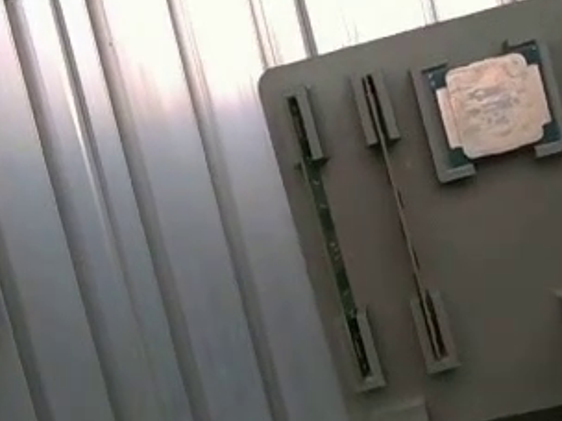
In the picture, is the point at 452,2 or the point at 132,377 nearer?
the point at 452,2

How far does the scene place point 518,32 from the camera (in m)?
0.340

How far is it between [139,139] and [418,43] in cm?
14.7

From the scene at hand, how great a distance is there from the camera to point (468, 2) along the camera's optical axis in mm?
351

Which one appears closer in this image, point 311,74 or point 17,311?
point 311,74

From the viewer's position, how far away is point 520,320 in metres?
0.346

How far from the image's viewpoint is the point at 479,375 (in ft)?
1.146

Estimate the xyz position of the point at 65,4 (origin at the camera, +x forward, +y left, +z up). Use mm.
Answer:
(378, 106, 103)

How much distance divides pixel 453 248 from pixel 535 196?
0.047 meters

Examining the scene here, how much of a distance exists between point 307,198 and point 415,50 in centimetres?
8.9

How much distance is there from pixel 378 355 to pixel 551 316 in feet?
0.288

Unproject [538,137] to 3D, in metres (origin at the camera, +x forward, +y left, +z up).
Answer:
(0.330, -0.121, 0.034)

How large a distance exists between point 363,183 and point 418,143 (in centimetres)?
3.3

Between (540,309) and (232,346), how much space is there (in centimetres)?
15.6

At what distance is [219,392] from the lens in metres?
0.376

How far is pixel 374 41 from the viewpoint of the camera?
1.155 ft

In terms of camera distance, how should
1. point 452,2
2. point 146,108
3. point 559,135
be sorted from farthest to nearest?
point 146,108 → point 452,2 → point 559,135

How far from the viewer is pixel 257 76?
1.201ft

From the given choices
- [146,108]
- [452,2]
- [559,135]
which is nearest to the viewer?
[559,135]

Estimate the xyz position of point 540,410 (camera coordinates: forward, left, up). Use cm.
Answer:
(32.2, -11.9, -9.2)

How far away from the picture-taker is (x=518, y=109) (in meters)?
0.330

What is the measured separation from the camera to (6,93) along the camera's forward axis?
384mm
